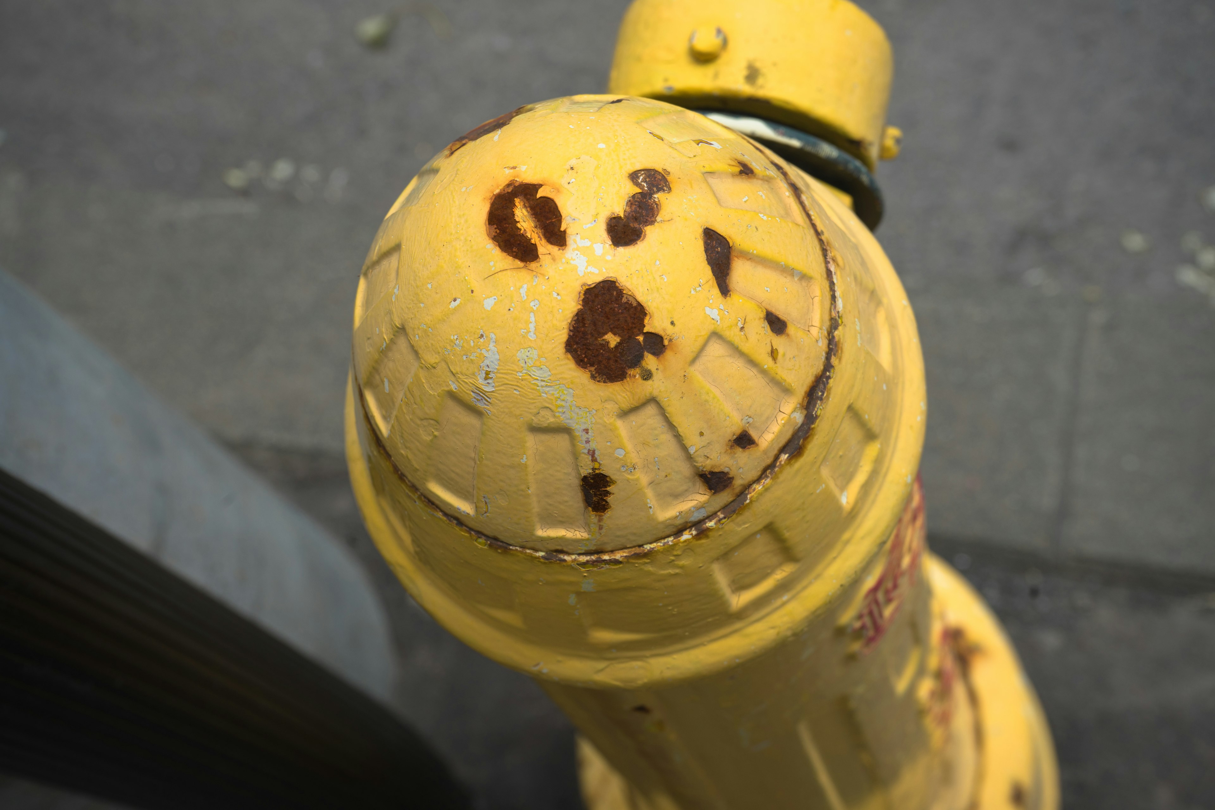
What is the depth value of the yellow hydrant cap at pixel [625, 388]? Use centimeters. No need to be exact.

46 cm

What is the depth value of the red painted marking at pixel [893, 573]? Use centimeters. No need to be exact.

62 cm

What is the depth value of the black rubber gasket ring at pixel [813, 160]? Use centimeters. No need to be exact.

67 cm

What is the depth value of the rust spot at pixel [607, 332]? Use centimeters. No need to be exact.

45 cm

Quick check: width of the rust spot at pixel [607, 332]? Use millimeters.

41 mm

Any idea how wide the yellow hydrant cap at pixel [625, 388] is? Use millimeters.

246 mm

